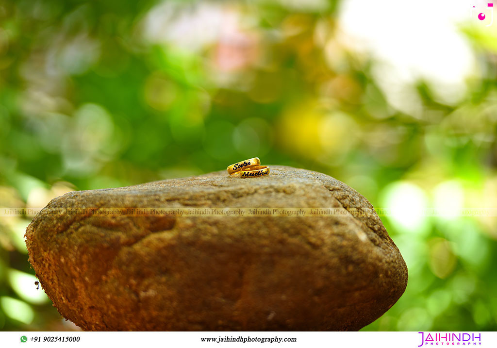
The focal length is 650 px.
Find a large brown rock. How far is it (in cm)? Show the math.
Pixel: (220, 258)
Edge pixels: (28, 252), (401, 258)
Apparent size = sqrt((401 - 28)**2 + (258 - 252)**2) = 373 px
True size ~ 20.0 cm
Depth = focal length * true size / apparent size = 650 * 20.0 / 373 = 34.9 cm
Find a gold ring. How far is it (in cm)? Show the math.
Pixel: (243, 165)
Edge pixels: (227, 170), (260, 159)
Apparent size = sqrt((260 - 227)**2 + (170 - 159)**2) = 35 px
True size ~ 2.3 cm
Depth = focal length * true size / apparent size = 650 * 2.3 / 35 = 42.7 cm
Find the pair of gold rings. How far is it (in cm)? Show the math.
Pixel: (249, 168)
Edge pixels: (227, 168), (269, 168)
Apparent size = 269 - 227 = 42 px
True size ~ 2.7 cm
Depth = focal length * true size / apparent size = 650 * 2.7 / 42 = 41.8 cm
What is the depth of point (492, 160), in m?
0.538
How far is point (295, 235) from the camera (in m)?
0.344
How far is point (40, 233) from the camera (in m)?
0.370
